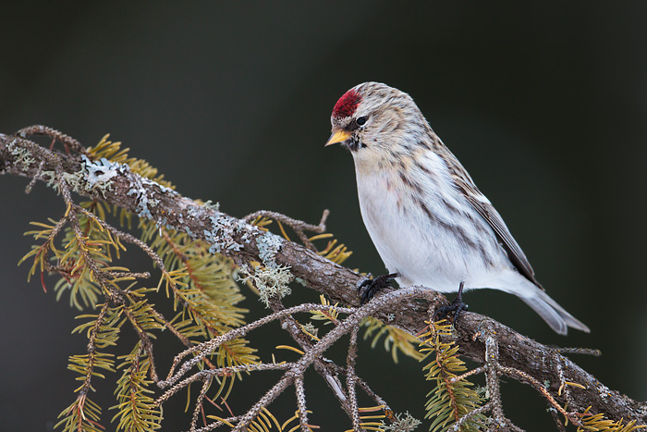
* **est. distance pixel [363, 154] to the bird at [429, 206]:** 3cm
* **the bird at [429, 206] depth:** 27cm
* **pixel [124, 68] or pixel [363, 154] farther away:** pixel [124, 68]
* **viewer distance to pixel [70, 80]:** 35cm
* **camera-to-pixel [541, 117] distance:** 35cm
